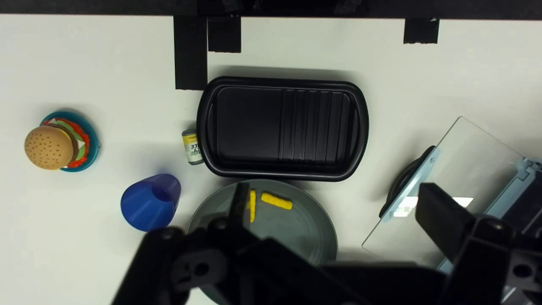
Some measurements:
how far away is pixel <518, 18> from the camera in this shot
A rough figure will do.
45 cm.

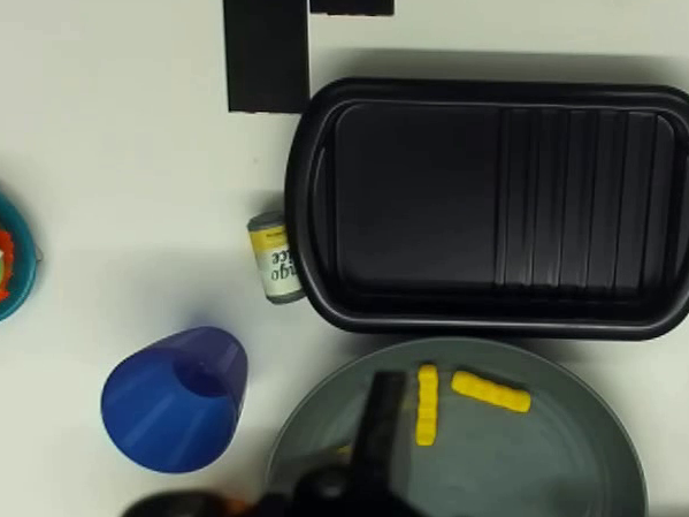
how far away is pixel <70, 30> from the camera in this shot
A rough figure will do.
54 cm.

